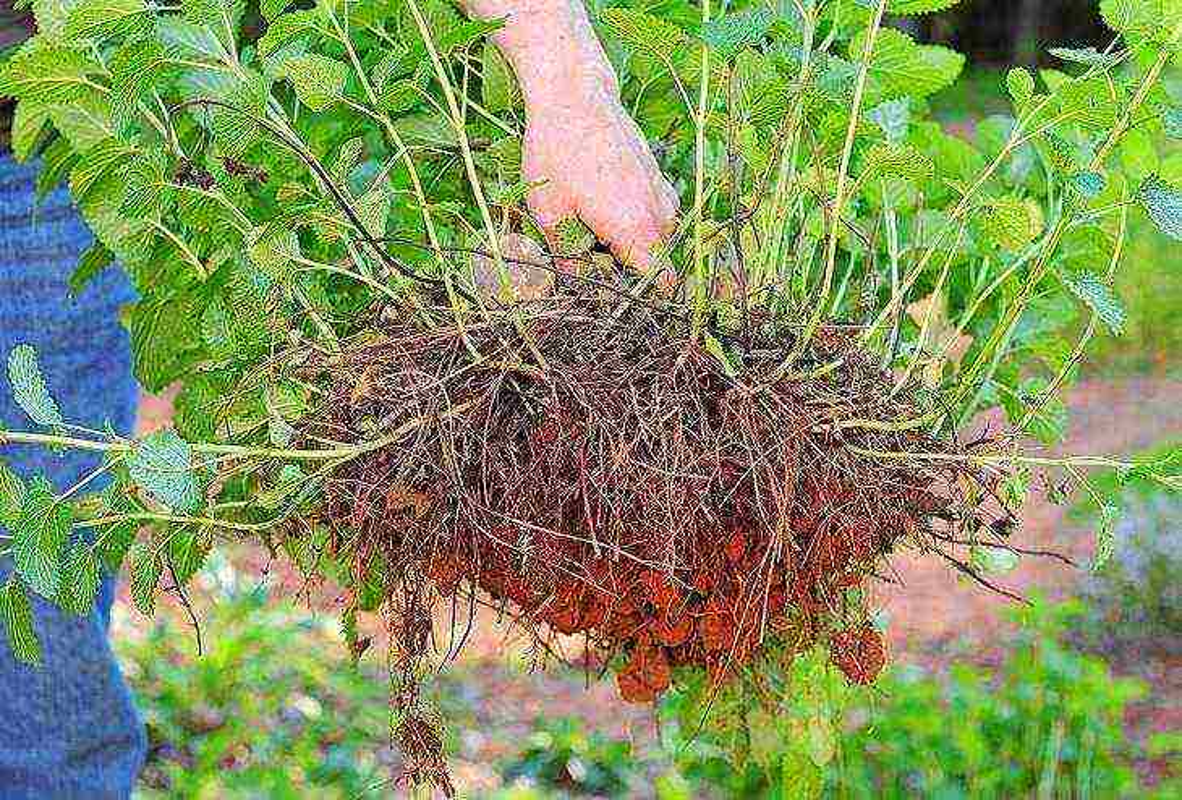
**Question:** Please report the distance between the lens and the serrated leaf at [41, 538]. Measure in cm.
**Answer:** About 120.1 cm from the camera.

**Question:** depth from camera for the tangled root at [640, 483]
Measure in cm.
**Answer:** Roughly 118.2 cm from the viewpoint.

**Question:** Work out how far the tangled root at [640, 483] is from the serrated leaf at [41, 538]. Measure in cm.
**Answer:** Estimated: 30.1 cm.

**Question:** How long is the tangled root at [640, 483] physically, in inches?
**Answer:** My estimate is 13.5 in.

